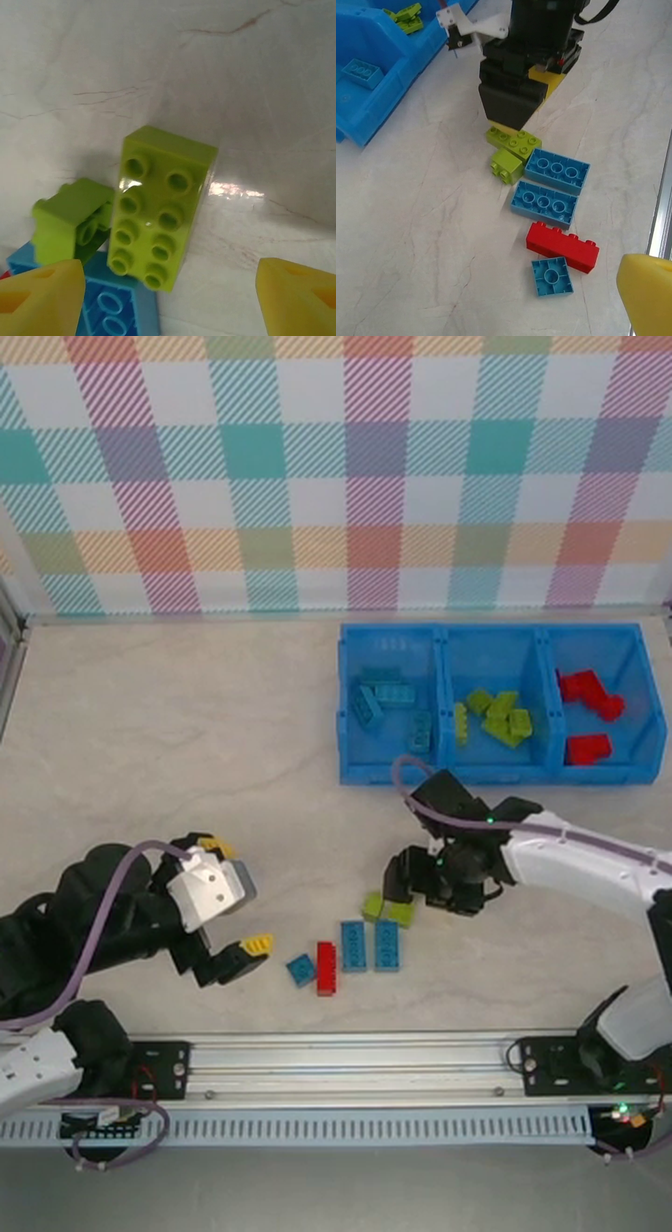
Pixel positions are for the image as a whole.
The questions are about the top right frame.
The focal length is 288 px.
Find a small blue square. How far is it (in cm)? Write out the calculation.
Pixel: (552, 276)
Opposite edges: (549, 259), (555, 294)
Span in the image = sqrt((555 - 549)^2 + (294 - 259)^2) = 36 px
True span ≈ 3.1 cm
Depth = focal length * true span / span in the image = 288 * 3.1 / 36 = 24.8 cm
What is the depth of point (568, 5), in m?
0.230
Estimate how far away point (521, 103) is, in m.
0.260
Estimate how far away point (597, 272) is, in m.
0.274
